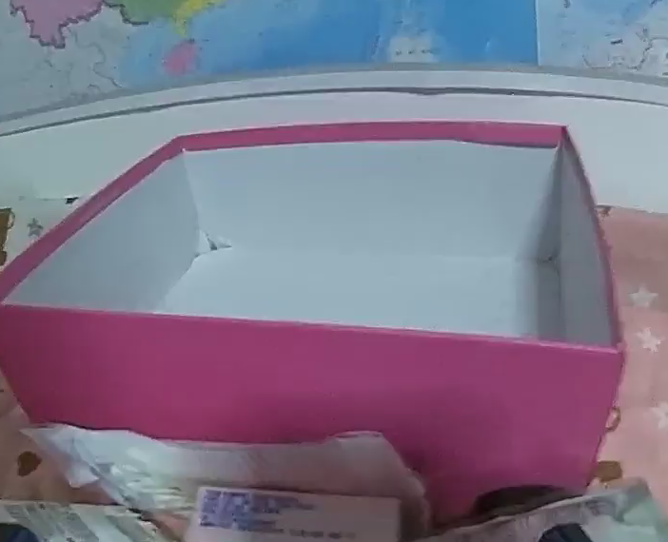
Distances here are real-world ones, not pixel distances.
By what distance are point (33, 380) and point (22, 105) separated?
37.7 cm

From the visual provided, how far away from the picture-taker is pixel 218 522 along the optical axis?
190 mm

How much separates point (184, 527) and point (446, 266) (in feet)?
0.861

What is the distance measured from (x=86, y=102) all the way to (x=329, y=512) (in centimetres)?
45.4

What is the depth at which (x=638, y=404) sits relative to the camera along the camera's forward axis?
28.9cm

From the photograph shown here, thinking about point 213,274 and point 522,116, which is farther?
point 213,274

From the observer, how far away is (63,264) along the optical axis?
32.7 cm

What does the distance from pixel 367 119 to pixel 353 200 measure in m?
0.064

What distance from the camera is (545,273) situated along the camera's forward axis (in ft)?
1.315

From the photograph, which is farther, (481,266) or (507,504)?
(481,266)

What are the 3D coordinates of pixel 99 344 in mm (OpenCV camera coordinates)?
(-99, 29, 233)

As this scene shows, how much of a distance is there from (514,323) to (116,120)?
0.380m

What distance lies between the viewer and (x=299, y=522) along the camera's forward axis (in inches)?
7.35

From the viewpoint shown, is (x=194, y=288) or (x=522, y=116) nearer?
(x=522, y=116)

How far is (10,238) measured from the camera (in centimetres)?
54.6

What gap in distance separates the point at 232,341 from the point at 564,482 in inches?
5.41

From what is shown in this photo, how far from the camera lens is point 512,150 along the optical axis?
38.0 cm

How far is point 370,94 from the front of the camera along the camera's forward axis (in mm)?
425

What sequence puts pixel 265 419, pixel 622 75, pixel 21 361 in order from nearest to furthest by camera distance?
pixel 265 419 < pixel 21 361 < pixel 622 75

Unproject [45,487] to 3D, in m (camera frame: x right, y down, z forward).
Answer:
(-0.158, 0.114, 0.275)

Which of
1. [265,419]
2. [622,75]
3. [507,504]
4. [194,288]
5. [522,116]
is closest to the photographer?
[507,504]

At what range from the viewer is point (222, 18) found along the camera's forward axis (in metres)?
0.425

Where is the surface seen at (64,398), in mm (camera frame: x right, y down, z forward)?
(-134, 61, 264)
